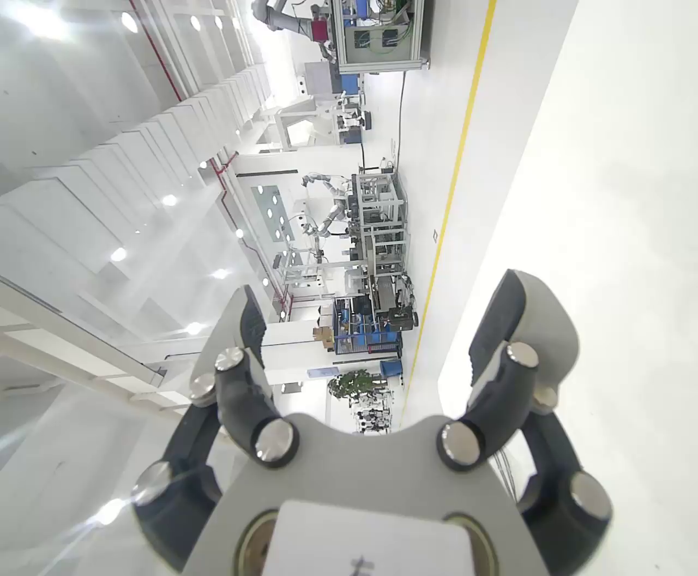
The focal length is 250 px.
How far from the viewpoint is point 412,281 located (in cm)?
436.8

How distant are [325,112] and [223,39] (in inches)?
90.85

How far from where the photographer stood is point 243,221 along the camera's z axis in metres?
5.92

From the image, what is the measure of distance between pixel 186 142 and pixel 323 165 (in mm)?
2965

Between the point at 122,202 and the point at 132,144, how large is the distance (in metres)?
0.71

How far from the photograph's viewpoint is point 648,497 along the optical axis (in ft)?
0.65

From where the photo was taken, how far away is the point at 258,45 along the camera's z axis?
5.16 metres

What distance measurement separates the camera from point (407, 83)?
3.40m

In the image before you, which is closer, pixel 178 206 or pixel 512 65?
pixel 512 65

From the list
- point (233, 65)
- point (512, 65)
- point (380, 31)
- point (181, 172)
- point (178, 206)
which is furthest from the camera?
point (233, 65)

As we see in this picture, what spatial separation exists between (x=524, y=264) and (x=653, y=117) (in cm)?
18.3

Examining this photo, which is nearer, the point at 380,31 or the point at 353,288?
the point at 380,31

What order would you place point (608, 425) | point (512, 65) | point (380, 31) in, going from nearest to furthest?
point (608, 425) → point (512, 65) → point (380, 31)

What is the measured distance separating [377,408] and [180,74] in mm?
7987

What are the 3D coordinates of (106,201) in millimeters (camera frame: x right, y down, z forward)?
(-2739, -700, 2521)

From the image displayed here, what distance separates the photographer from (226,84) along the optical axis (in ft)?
14.20

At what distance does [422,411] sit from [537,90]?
4.54 m

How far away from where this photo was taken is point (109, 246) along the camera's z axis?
2.56 m

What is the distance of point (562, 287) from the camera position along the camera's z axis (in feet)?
0.88

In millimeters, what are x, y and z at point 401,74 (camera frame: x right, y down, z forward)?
(451, -2811, 3502)

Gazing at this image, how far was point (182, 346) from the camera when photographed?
3579 mm

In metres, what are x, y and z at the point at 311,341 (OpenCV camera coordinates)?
(-1.486, 1.824, 6.132)

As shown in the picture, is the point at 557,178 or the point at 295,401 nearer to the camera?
the point at 557,178
